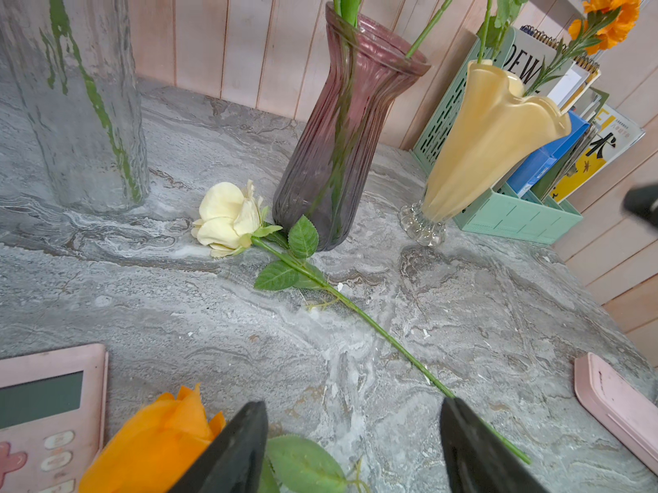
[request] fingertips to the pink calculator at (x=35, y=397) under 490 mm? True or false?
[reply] true
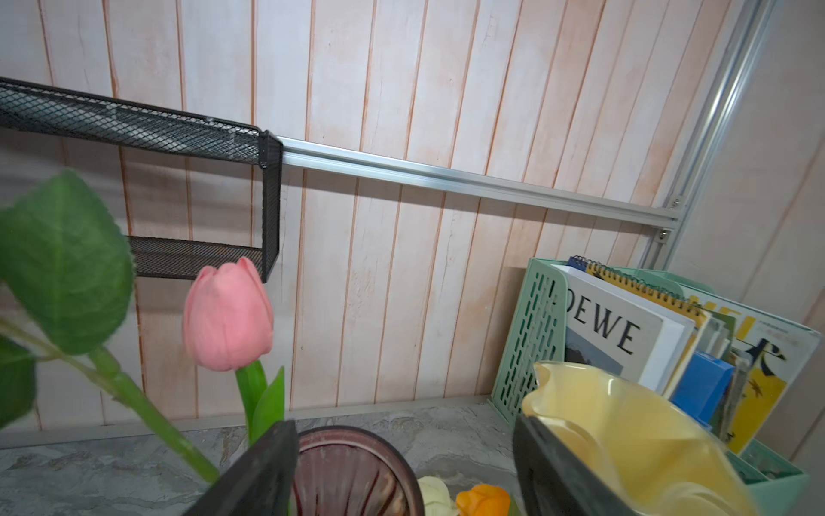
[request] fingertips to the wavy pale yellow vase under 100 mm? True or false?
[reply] false
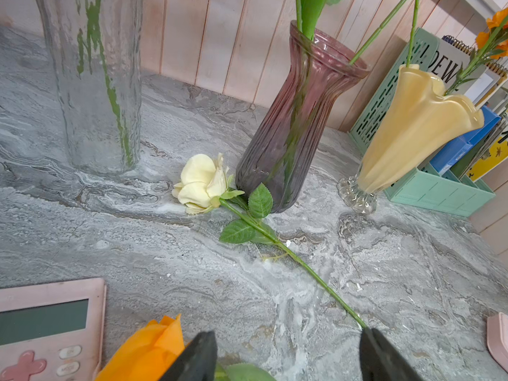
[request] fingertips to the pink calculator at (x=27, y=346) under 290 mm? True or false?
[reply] true
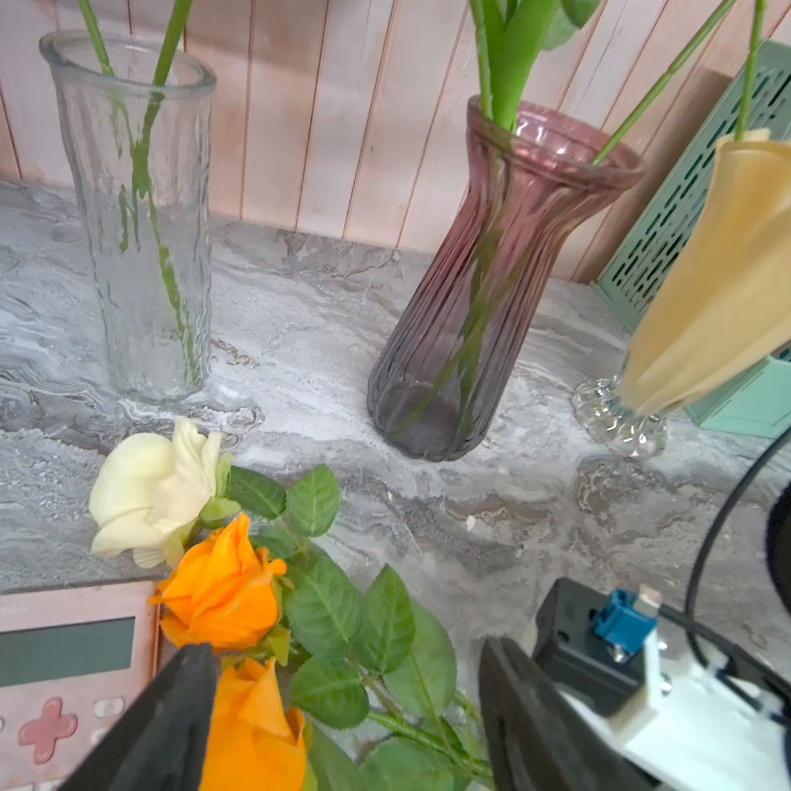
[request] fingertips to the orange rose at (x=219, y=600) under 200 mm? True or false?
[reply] true
